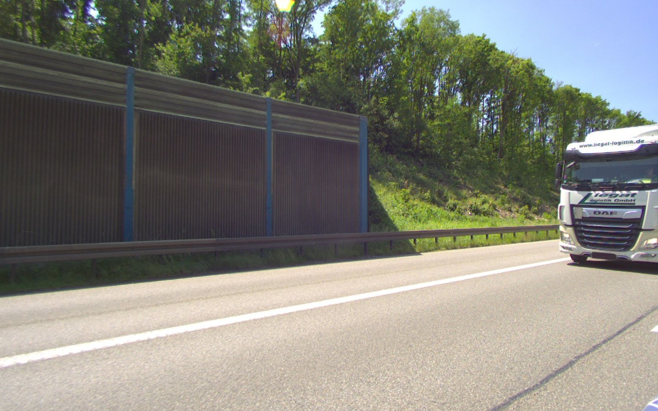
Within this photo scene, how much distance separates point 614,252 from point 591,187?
1.74m

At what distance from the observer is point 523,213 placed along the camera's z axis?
41.6 metres

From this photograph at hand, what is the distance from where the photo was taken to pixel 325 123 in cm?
1408

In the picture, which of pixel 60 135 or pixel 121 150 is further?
pixel 121 150

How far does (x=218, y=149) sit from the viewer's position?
11.5 m

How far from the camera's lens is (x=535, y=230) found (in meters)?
22.3

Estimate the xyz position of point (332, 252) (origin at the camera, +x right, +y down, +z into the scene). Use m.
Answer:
(0.11, 1.41, 12.48)

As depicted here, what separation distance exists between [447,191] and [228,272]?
104 feet

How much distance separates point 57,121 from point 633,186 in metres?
14.0

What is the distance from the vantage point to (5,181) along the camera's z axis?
861 centimetres

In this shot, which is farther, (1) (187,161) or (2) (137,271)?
(1) (187,161)

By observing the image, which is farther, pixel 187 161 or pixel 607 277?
pixel 187 161

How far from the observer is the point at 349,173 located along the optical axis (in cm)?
1452

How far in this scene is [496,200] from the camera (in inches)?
1686

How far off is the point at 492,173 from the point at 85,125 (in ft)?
196

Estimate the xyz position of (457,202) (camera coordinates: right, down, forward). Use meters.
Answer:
(11.25, -0.26, 34.48)

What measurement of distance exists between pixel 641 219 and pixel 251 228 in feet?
34.3

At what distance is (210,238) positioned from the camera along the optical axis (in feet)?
36.1

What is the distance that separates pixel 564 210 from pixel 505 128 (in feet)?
218

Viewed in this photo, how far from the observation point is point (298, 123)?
13327 millimetres

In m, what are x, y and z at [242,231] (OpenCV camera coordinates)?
(-2.57, 0.74, 11.92)

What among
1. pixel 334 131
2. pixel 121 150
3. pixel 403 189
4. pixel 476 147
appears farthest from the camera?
pixel 476 147

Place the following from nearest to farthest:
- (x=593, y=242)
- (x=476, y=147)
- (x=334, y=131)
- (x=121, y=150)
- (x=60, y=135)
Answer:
(x=60, y=135), (x=121, y=150), (x=593, y=242), (x=334, y=131), (x=476, y=147)
